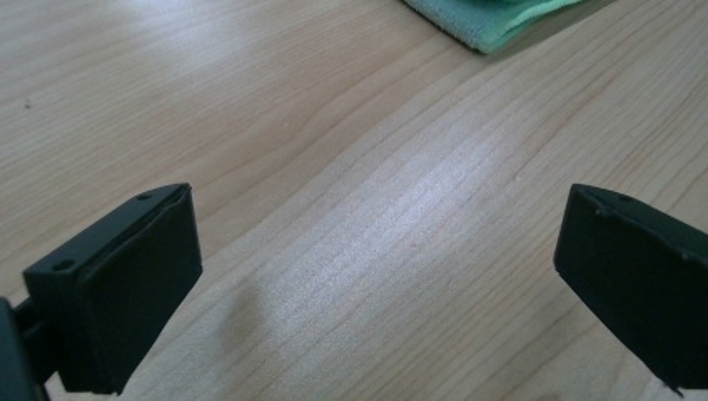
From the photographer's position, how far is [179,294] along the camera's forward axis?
0.077 metres

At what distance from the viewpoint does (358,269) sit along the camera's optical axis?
120 millimetres

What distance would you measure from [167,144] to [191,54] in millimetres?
53

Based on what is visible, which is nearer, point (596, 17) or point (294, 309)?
point (294, 309)

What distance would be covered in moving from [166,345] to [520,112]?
0.157 m

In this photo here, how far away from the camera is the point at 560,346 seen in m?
0.109

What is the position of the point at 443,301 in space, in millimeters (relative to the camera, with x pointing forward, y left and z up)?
(115, -28, -32)

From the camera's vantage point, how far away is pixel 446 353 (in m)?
0.108

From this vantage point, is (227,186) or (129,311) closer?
(129,311)

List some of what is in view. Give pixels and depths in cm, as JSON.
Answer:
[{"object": "cloth", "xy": [491, 19], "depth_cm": 16.3}]

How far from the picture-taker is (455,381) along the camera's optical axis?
10.4 centimetres

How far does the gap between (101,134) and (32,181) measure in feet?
0.095

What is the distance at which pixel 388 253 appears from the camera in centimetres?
12.3

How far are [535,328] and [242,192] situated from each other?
108 mm

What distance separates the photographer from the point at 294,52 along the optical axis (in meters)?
0.170

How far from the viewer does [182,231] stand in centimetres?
7.8

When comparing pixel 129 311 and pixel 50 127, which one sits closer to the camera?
pixel 129 311

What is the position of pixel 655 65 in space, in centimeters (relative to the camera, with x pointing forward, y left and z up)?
(16.8, -14.1, 6.3)
